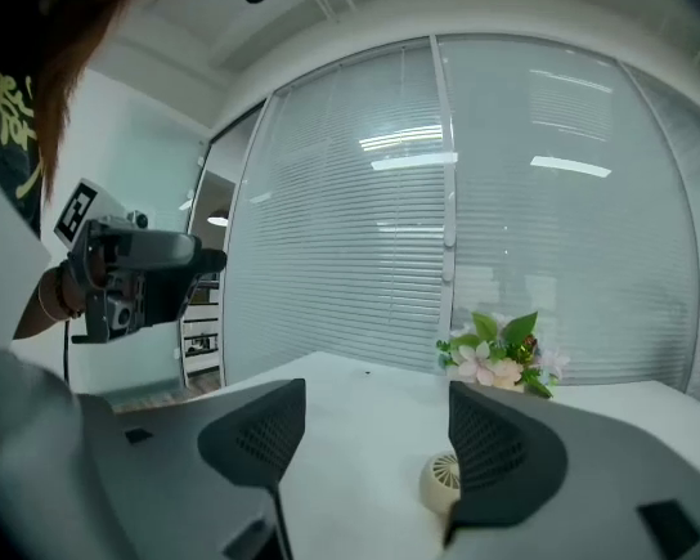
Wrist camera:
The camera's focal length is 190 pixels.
Query: Estimate the distance from the camera to pixel (200,376). Tell me briefly.
Result: Close to 1636 millimeters.
Query: At what distance from the camera does pixel (202,213) appear? Tell me briefly.
Result: Looks like 1727 millimeters.
Query: Estimate depth: pixel (400,401). Tell me briefly.
Result: Around 353 millimeters.
